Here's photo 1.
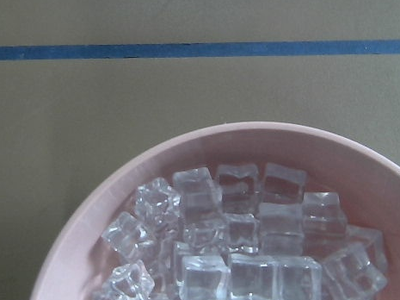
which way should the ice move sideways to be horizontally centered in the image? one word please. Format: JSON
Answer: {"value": "right"}
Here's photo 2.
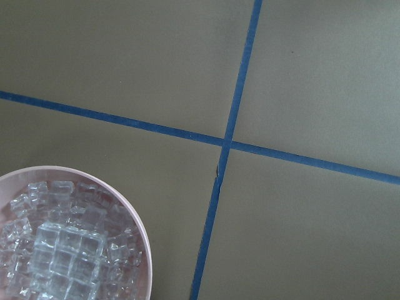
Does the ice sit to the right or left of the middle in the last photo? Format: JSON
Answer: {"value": "left"}
